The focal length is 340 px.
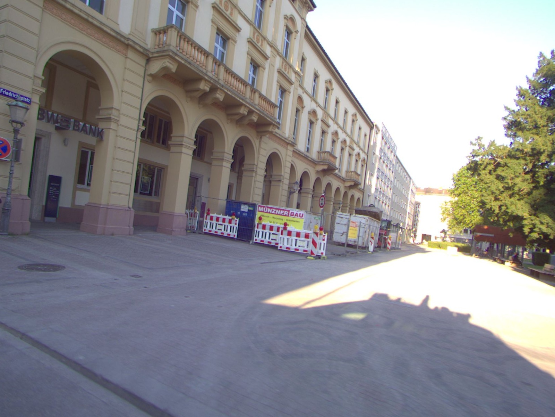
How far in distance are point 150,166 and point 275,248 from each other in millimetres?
10733

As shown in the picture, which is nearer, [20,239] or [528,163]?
[20,239]

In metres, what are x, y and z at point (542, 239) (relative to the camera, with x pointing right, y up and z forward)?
(19.17, -2.15, 25.82)

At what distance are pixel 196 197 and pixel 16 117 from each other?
564 inches

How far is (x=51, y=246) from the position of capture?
8.42 m

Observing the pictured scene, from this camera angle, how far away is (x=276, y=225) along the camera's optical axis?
1626 cm

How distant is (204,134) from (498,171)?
2065 centimetres

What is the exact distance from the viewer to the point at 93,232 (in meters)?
11.9

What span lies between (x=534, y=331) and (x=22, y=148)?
1300 centimetres

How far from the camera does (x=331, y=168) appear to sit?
34039 mm

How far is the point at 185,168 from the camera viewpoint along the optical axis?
1604 centimetres

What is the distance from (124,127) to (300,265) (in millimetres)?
8264

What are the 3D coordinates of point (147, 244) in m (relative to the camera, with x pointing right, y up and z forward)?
(-4.32, -1.13, 11.09)

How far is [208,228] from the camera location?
1808 centimetres

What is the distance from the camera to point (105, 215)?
1238 cm

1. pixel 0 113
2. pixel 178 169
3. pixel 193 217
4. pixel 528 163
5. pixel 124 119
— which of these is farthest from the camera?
pixel 528 163

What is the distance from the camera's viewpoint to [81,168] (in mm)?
19363

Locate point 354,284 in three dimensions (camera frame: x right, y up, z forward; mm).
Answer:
(1920, -1828, 8678)

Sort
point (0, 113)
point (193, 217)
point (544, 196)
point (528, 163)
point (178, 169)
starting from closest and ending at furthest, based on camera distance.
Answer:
point (0, 113) → point (178, 169) → point (193, 217) → point (544, 196) → point (528, 163)

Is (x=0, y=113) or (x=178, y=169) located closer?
(x=0, y=113)

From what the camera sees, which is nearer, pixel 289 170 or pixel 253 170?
pixel 253 170

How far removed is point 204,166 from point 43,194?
10.7m

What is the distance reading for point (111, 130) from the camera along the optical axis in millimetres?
12432
